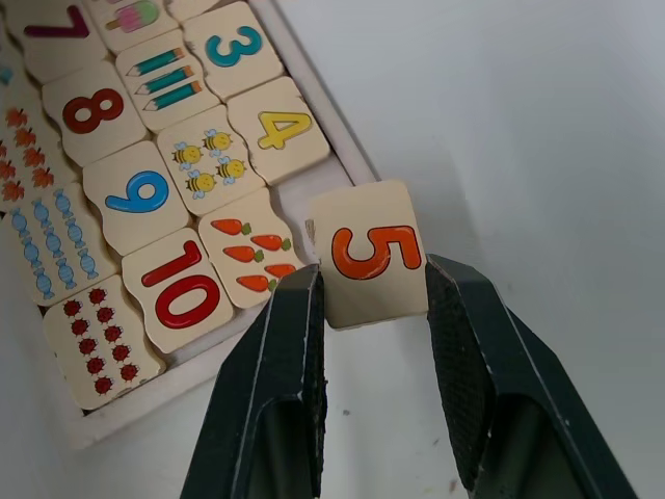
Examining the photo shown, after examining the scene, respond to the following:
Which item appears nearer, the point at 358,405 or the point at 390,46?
the point at 358,405

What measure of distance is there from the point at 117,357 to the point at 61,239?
0.04 m

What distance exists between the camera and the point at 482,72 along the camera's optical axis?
0.519 feet

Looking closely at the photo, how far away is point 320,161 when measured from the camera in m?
0.15

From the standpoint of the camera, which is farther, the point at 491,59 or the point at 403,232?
the point at 491,59

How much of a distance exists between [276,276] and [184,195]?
42 millimetres

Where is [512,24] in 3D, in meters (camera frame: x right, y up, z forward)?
(0.074, 0.090, 0.163)

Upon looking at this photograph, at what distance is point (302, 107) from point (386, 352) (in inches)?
3.63

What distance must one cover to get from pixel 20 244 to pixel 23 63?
0.07m

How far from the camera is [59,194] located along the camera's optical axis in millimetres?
137

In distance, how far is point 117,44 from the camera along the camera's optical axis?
0.15 metres

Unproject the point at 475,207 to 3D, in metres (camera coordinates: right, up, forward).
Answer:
(0.053, 0.014, 0.147)

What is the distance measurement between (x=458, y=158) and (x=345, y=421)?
0.332 ft

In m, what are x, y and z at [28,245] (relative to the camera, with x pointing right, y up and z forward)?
(-0.101, 0.000, 0.134)

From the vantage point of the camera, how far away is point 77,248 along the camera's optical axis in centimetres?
13.4

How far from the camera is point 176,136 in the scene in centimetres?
14.3

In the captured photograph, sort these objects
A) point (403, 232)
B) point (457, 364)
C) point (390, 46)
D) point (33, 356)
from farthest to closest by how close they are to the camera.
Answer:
point (390, 46) > point (33, 356) > point (403, 232) > point (457, 364)

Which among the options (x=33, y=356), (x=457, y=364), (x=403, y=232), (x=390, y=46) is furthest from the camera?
(x=390, y=46)

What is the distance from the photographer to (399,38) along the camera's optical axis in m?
0.16

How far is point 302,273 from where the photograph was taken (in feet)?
0.31

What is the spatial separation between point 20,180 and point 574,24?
8.68 inches

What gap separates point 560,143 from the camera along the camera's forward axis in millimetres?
154
